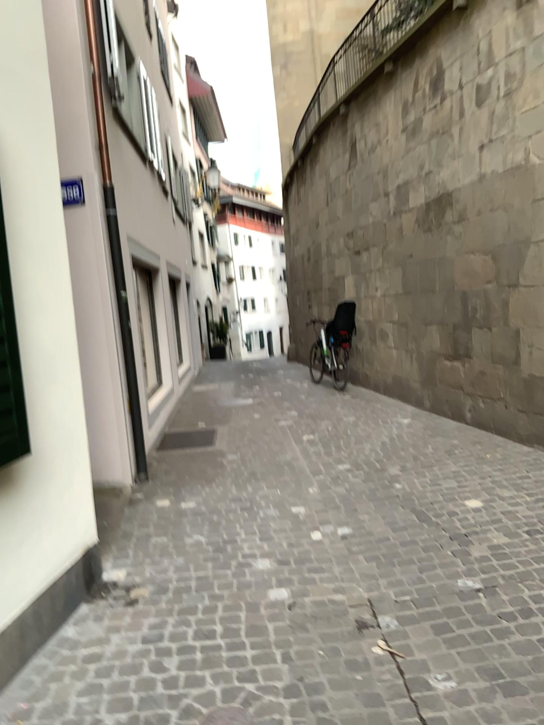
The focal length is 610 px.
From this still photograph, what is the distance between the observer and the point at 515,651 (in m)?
2.47

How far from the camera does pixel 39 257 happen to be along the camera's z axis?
2.90 metres

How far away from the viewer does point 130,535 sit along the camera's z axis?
13.0 feet

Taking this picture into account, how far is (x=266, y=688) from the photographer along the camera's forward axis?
2.35m

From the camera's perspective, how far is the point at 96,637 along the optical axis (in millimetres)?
2752

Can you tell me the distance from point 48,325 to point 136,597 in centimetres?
145

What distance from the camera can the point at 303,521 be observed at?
406cm

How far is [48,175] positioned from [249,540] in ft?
7.78

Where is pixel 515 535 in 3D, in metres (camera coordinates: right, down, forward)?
(1.40, 1.01, 3.52)

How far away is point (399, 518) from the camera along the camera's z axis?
397 cm

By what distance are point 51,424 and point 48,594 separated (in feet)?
2.58

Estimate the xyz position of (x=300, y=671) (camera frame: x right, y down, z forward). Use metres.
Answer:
(0.11, 1.25, 2.45)

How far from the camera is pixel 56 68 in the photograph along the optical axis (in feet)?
10.5

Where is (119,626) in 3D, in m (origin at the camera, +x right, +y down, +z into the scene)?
(-0.72, 1.24, 2.84)

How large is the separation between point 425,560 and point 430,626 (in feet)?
2.12

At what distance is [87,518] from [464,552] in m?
2.07

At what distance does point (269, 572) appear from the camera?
333 cm
